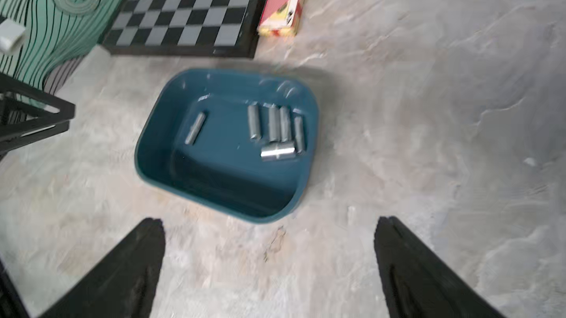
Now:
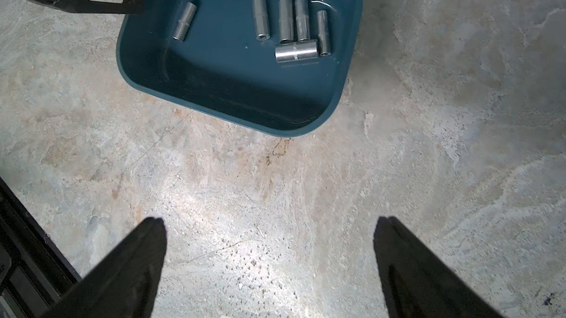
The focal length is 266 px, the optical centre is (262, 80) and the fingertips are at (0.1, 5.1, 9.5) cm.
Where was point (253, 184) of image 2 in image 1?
[252, 283]
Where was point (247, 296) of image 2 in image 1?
out of view
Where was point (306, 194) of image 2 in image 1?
[301, 291]
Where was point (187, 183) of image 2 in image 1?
[191, 284]
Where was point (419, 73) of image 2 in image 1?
[388, 168]
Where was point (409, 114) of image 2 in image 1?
[384, 205]
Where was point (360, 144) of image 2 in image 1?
[346, 236]
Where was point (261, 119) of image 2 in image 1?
[248, 210]
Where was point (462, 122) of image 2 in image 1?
[430, 210]
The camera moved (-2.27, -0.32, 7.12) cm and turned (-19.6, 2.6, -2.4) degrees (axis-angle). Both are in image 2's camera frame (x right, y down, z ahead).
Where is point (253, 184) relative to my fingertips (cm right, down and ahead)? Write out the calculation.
Same point in image 1: (252, 283)
Lens distortion: small, but non-square pixels can throw off triangulation
Depth by eye: about 28.2 cm
Right of the camera: about -1.0 cm
Down from the camera: about 10.3 cm
From the fingertips = (right, down, depth) - fingertips = (-1.0, 10.3, 28.2) - (0.1, 5.1, 9.5) = (-1.1, 5.2, 18.7) cm
If I closed now, would that point be between the fingertips? no
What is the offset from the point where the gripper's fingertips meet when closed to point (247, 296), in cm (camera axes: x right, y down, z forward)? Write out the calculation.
Same point in image 1: out of view, so can't triangulate
Depth by eye: about 26.9 cm
Right of the camera: about -1.6 cm
Down from the camera: about 20.5 cm
From the fingertips = (right, down, depth) - fingertips = (-1.6, 20.5, 26.9) - (0.1, 5.1, 9.5) = (-1.7, 15.4, 17.4) cm
If I closed now, would that point be between the fingertips? no
